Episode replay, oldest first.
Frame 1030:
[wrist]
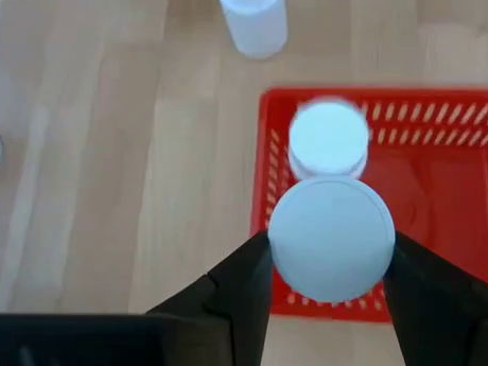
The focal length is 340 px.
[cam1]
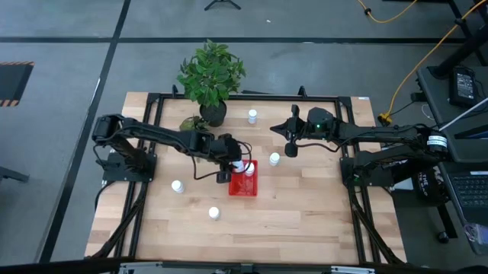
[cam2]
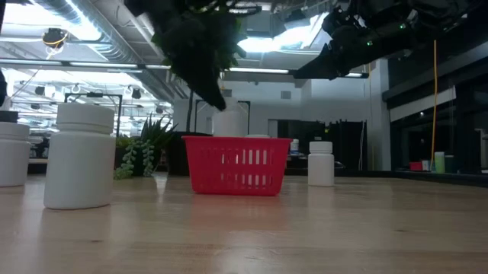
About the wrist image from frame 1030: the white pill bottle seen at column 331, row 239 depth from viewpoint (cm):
9.0
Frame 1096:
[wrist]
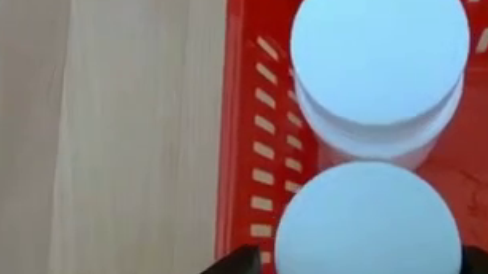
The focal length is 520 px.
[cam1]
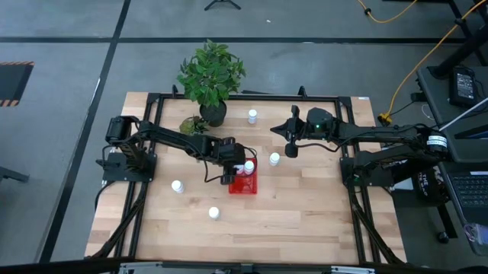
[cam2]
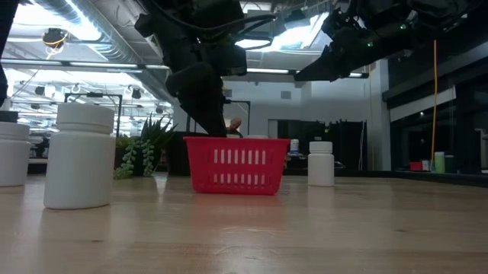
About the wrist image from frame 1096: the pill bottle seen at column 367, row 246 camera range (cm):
8.8
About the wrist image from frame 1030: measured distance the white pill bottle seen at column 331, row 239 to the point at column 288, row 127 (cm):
10.4
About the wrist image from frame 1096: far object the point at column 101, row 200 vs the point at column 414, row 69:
point at column 101, row 200
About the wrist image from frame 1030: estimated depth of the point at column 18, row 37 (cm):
28.0
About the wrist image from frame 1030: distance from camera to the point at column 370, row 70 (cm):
22.3
